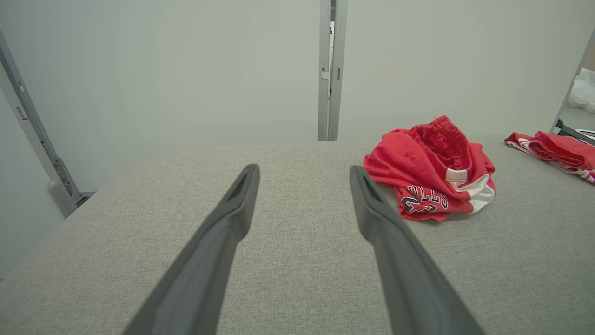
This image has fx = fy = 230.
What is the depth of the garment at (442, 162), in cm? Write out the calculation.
Actual size: about 12.3 cm
Edge pixels: (397, 199), (469, 142)
Size in pixels = sqrt((469 - 397)^2 + (199 - 142)^2) = 92 px
Depth = focal length * actual size / size in pixels = 230 * 12.3 / 92 = 30.8 cm
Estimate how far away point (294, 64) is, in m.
0.750
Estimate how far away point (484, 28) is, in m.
0.733
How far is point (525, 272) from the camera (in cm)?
22.9
